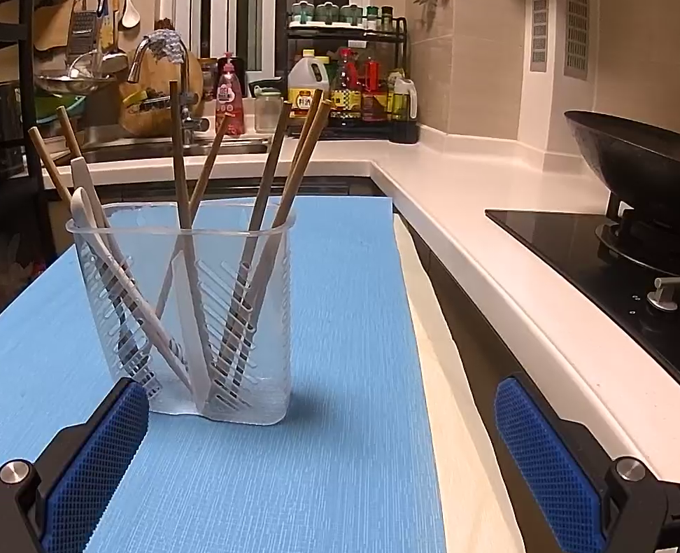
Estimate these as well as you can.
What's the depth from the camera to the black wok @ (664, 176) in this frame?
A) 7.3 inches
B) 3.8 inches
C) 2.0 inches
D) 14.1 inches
D
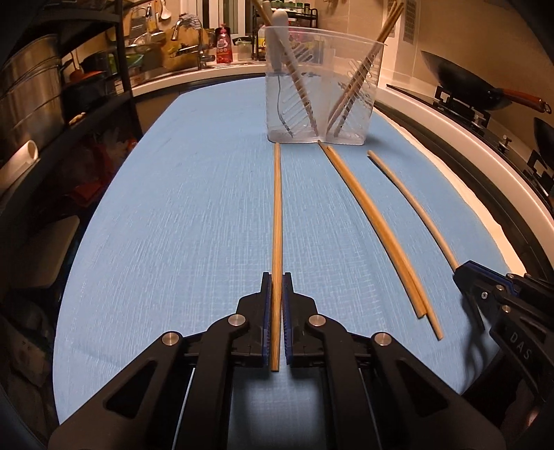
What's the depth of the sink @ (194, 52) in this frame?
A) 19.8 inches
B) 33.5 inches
B
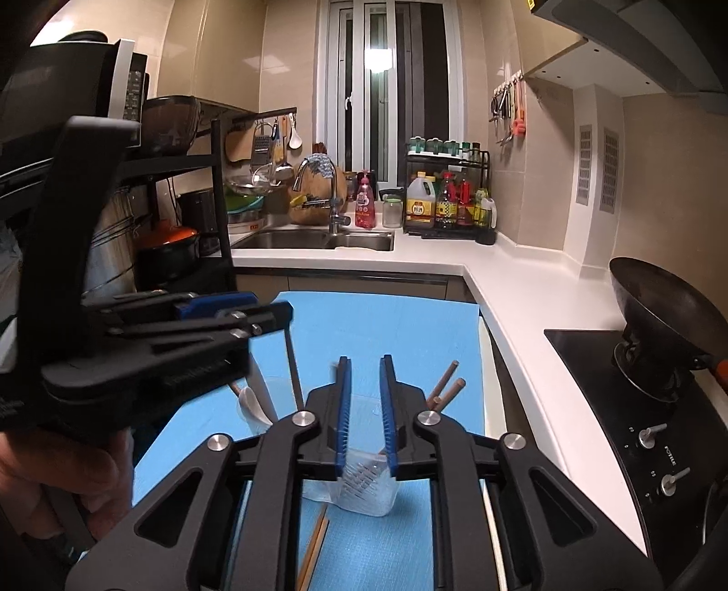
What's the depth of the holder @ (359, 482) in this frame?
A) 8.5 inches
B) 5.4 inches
A
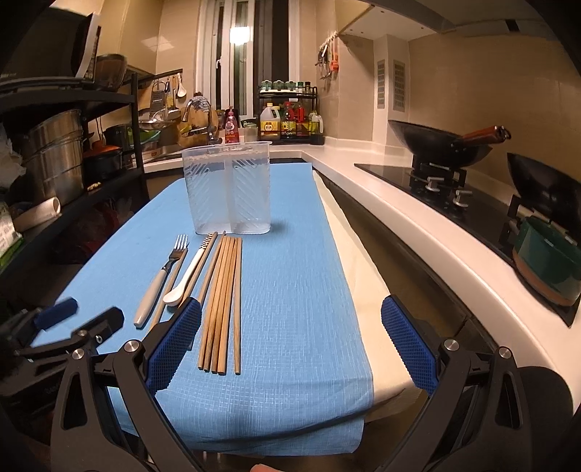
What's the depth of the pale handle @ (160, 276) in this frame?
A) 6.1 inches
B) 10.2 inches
B
